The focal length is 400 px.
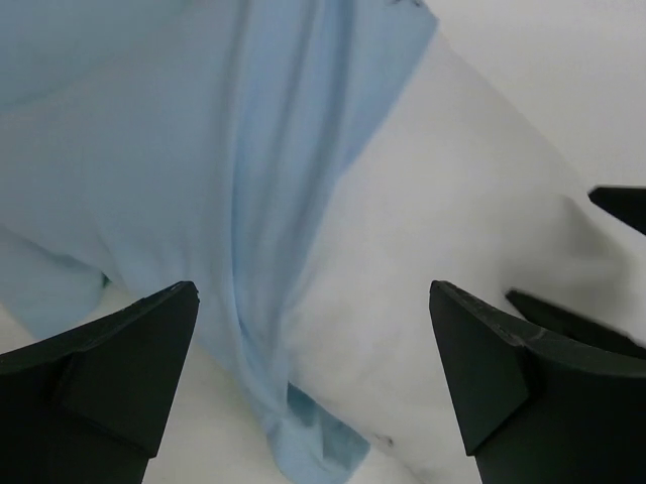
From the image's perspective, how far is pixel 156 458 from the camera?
0.377 m

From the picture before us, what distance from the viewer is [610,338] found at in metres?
0.186

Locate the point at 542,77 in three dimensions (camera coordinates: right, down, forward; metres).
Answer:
(0.266, -0.210, 0.480)

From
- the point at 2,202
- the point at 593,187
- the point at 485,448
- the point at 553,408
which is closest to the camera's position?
the point at 553,408

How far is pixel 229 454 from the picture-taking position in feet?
1.281

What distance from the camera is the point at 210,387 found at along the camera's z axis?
0.388 m

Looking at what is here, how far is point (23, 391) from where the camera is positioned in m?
0.067

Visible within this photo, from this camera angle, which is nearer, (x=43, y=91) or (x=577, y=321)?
(x=577, y=321)

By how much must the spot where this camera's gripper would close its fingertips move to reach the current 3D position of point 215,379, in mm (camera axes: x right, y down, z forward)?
(-103, 114, 240)

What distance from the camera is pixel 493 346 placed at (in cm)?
9.4

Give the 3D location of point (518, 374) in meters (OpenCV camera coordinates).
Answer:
(0.040, 0.027, 0.082)

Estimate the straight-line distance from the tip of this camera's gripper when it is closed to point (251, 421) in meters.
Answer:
0.302

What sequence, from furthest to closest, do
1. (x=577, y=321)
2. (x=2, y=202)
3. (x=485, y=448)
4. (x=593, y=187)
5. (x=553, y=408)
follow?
(x=593, y=187)
(x=2, y=202)
(x=577, y=321)
(x=485, y=448)
(x=553, y=408)

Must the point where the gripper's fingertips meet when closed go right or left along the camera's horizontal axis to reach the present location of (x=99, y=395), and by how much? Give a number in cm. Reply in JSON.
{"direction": "left", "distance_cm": 4.5}

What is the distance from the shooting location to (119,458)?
9.7 centimetres

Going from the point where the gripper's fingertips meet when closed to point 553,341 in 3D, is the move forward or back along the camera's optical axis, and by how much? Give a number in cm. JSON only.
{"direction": "back", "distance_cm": 6.2}

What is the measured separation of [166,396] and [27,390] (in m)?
0.062

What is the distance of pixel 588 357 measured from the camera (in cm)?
7.5

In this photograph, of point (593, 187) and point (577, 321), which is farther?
point (593, 187)

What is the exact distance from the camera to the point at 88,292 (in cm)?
36.2

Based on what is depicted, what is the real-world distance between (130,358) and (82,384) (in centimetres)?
2.0

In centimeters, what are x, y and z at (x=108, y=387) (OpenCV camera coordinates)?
(-5.1, 3.3, 9.2)

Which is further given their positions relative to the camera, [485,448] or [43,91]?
[43,91]

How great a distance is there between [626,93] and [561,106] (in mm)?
103

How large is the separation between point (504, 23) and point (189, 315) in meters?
0.513

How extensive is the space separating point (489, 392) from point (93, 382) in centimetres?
9.3

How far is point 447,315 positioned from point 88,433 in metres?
0.104
